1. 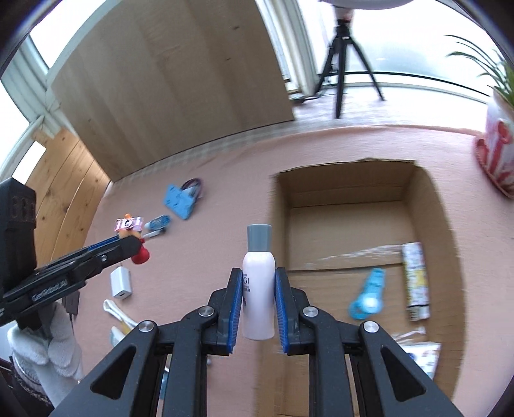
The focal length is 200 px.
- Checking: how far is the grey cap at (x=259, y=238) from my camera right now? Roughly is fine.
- 5 inches
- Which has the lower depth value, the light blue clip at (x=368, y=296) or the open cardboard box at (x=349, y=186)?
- the light blue clip
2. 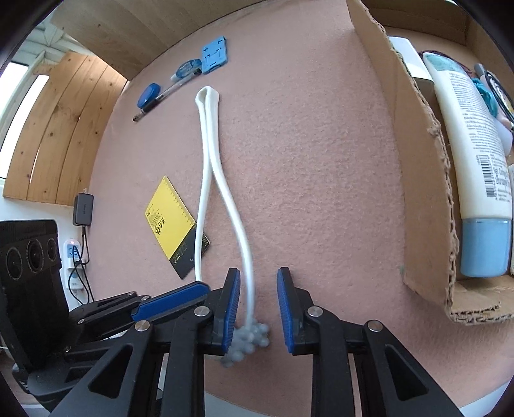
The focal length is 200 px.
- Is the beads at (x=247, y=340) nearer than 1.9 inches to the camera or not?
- no
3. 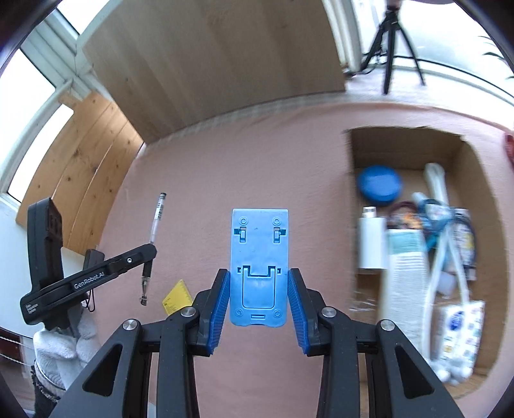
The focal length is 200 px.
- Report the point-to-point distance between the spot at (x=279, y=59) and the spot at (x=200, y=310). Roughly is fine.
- 16 inches
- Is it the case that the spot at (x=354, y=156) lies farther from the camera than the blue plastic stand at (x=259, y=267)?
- yes
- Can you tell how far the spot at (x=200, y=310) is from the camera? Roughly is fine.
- 3 inches
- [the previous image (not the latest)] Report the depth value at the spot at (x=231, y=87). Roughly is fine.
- 7 inches
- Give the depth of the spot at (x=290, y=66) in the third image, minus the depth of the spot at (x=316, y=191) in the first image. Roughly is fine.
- 3 inches
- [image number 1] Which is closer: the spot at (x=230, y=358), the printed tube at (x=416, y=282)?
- the printed tube at (x=416, y=282)
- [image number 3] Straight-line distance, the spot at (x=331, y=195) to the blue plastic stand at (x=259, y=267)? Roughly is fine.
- 6 inches
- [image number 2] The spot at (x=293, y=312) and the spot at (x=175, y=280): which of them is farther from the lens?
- the spot at (x=175, y=280)
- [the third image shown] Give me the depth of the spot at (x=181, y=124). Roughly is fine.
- 17 inches
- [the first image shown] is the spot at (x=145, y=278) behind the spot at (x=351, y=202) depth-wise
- yes
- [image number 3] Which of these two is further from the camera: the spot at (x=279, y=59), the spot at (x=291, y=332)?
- the spot at (x=279, y=59)
